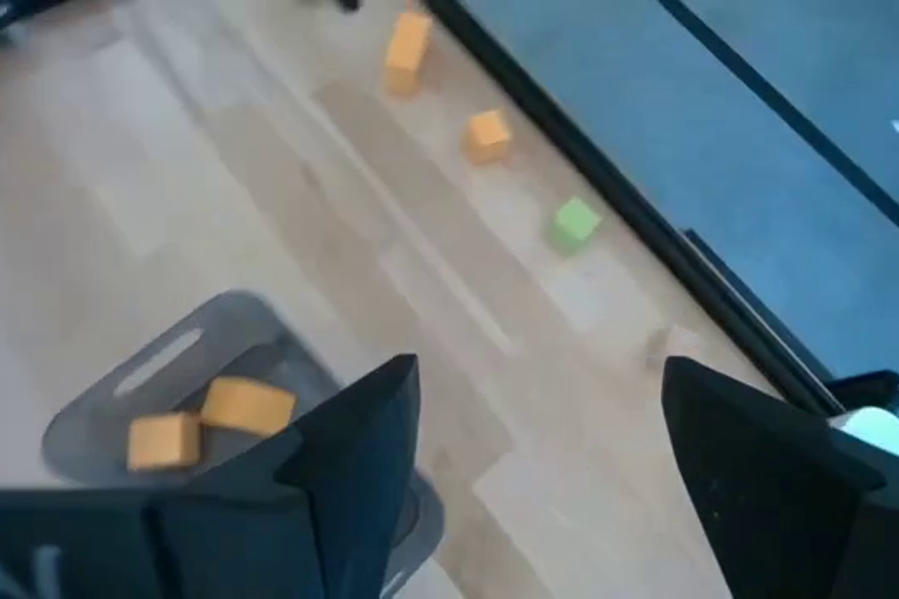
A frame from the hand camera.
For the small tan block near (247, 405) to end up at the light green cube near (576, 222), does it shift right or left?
Right

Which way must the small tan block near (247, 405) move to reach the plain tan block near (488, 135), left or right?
Right

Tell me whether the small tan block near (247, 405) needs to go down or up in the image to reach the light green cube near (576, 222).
Up

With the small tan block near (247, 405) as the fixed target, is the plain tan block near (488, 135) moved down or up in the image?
Down

